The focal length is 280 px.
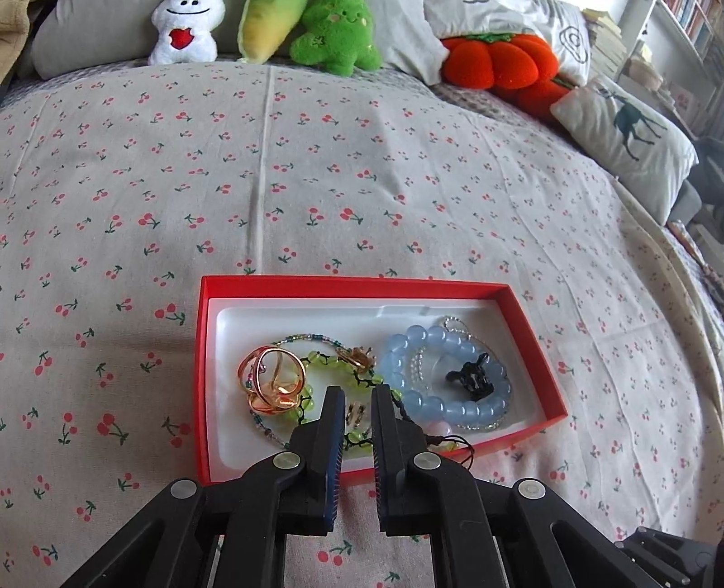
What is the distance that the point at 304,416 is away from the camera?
136 mm

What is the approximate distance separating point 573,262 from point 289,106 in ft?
1.23

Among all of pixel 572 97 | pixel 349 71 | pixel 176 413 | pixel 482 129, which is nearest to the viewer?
pixel 176 413

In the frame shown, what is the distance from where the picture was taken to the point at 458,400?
0.16 m

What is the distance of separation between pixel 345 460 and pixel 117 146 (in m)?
0.34

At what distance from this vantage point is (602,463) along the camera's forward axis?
18.8 cm

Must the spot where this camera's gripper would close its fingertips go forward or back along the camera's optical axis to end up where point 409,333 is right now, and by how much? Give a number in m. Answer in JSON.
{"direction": "forward", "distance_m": 0.041}

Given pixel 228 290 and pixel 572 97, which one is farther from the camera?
pixel 572 97

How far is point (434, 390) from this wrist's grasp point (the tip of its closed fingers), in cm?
4.9

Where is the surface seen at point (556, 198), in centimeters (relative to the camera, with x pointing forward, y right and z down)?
(41.1, 28.3, -15.5)

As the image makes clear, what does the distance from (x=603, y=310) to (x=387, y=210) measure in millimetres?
264

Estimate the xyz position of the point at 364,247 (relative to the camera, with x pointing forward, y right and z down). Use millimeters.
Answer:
(249, 2, -43)

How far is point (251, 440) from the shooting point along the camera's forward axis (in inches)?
4.88

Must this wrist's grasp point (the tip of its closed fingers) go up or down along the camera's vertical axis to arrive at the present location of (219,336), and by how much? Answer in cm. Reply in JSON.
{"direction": "up", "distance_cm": 2.0}

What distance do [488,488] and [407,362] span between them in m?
0.10

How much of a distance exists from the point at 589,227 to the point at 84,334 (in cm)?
58.8

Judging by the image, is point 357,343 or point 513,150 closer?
point 357,343

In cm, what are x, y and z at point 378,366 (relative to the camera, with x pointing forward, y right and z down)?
(15.8, 0.8, 3.0)

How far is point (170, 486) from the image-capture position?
6.2 centimetres

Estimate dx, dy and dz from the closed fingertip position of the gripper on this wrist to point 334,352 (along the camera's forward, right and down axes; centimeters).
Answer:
(3.0, -1.3, -1.2)

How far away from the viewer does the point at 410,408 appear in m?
0.14

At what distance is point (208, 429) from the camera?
11.3 cm

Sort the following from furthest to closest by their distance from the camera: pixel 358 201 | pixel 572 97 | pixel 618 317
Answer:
1. pixel 572 97
2. pixel 618 317
3. pixel 358 201

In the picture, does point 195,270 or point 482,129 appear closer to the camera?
point 195,270

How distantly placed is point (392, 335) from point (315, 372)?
4.4 centimetres

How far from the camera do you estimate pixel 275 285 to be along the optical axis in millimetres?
154

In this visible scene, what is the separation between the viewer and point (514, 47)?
0.55 m
